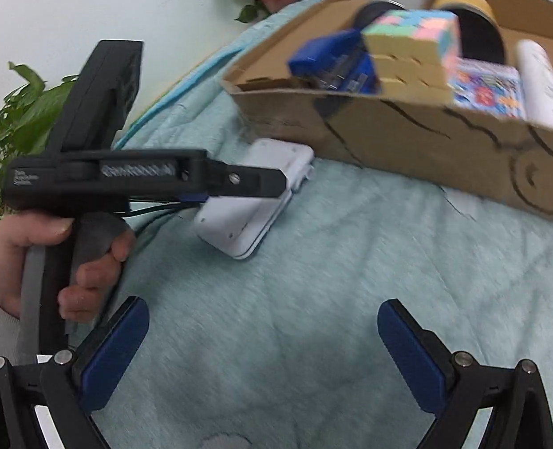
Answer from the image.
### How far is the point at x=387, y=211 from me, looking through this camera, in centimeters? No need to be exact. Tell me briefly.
It's roughly 21 centimeters from the lens.

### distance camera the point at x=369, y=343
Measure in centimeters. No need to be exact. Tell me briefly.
Its depth is about 16 centimeters.

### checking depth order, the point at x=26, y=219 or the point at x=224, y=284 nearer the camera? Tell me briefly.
The point at x=26, y=219 is closer.

